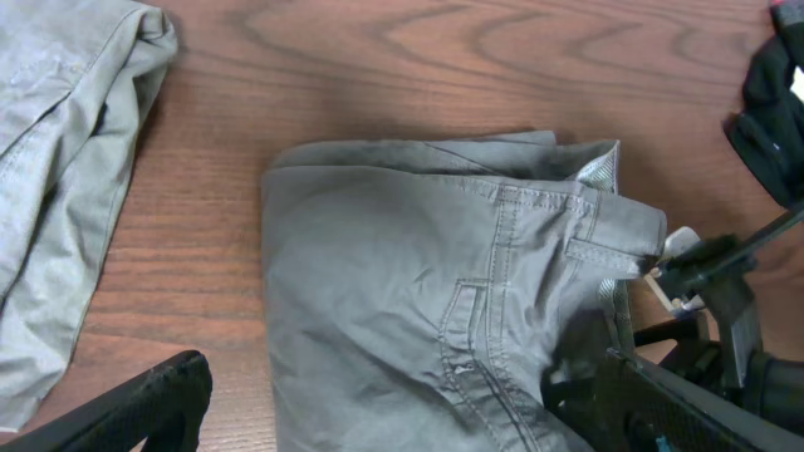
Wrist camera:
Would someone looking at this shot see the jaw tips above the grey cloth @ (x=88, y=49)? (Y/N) N
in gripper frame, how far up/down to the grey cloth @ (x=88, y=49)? 6.1cm up
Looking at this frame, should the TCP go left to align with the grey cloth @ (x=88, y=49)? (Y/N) Y
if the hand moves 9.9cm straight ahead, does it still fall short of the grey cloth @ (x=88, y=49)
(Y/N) Y
